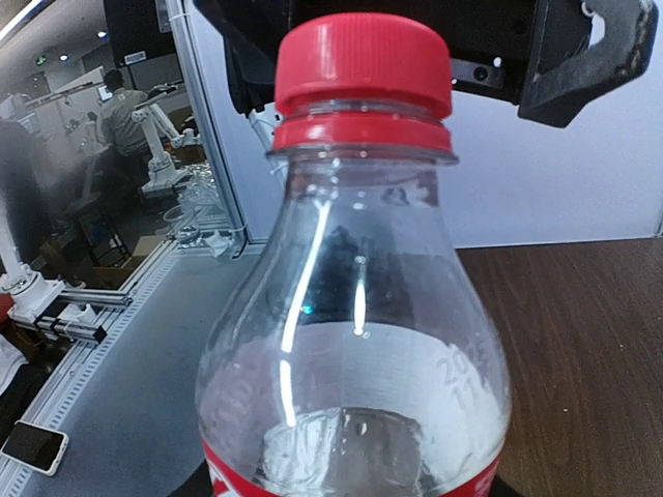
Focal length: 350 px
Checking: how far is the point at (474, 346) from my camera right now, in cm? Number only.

6.1

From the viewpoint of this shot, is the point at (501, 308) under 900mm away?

Yes.

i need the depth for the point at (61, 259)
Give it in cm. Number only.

225.1

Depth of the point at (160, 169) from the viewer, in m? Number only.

1.205

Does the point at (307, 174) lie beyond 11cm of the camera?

No.

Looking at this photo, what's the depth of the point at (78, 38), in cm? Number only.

276.1

